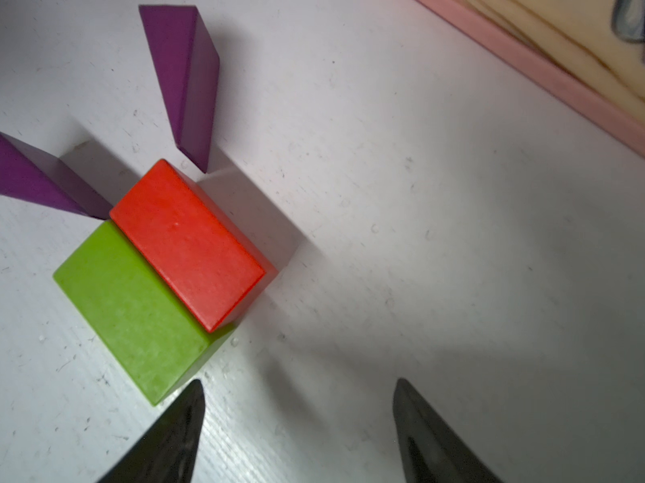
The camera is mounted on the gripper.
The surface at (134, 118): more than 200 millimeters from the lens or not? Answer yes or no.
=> No
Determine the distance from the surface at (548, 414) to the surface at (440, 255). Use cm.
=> Somewhere around 7.3 centimeters.
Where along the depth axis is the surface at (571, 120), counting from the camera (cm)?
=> Close to 13.7 centimeters.
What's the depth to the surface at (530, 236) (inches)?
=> The depth is 5.1 inches.
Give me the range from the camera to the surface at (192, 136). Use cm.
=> Looks like 11.2 centimeters.
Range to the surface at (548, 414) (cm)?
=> I'd say 12.1 centimeters.
